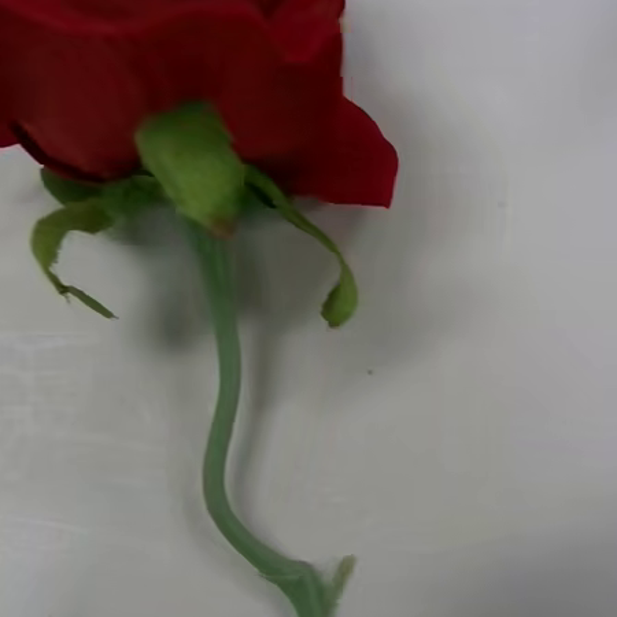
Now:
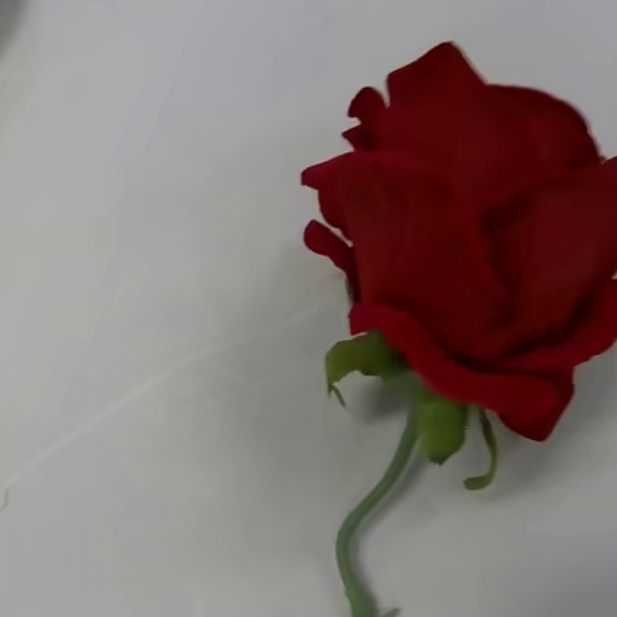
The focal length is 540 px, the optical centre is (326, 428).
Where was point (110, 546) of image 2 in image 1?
out of view
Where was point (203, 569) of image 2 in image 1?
out of view
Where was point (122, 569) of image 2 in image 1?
out of view
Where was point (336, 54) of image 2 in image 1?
out of view
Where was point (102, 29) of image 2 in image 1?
out of view
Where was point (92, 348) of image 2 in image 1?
out of view
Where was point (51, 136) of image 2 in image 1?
out of view
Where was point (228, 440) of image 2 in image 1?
out of view
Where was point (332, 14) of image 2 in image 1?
out of view
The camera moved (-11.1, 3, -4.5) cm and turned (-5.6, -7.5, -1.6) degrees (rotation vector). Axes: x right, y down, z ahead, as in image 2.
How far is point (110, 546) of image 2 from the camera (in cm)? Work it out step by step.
Same point in image 1: out of view, so can't triangulate
Estimated depth: about 17.9 cm
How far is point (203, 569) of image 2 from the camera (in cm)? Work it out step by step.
Same point in image 1: out of view, so can't triangulate
Estimated depth: about 17.6 cm
